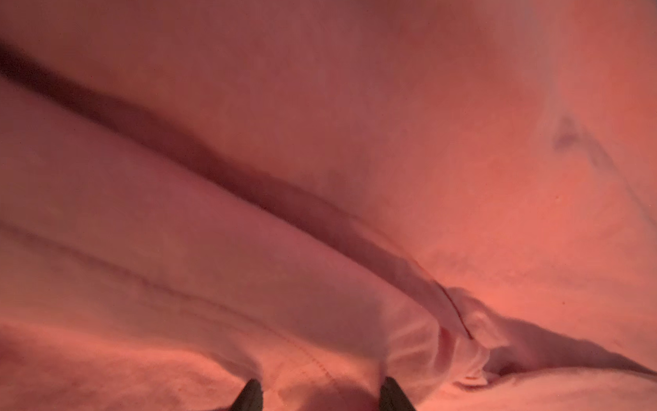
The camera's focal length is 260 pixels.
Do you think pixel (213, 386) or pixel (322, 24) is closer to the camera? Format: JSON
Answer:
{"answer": "pixel (322, 24)"}
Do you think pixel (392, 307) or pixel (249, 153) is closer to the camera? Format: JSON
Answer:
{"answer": "pixel (249, 153)"}
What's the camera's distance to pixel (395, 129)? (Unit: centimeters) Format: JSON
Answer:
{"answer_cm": 8.3}
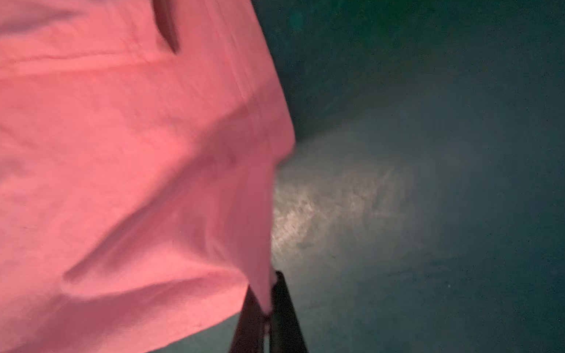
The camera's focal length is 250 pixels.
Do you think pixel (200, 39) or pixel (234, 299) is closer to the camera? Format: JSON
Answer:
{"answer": "pixel (200, 39)"}
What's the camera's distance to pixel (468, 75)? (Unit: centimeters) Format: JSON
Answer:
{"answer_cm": 12.6}
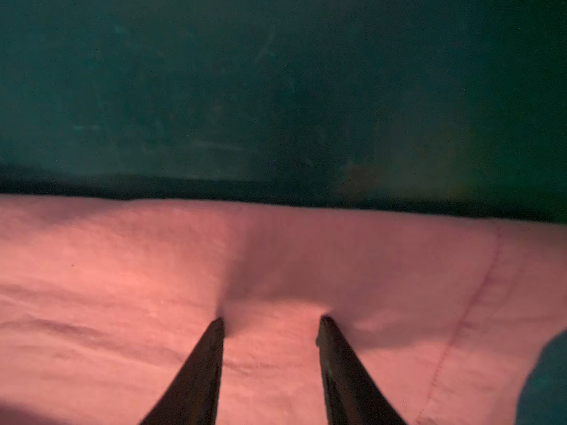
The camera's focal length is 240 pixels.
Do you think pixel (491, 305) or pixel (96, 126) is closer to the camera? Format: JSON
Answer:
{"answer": "pixel (96, 126)"}
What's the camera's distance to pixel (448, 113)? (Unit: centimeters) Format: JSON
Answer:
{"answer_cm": 7.0}
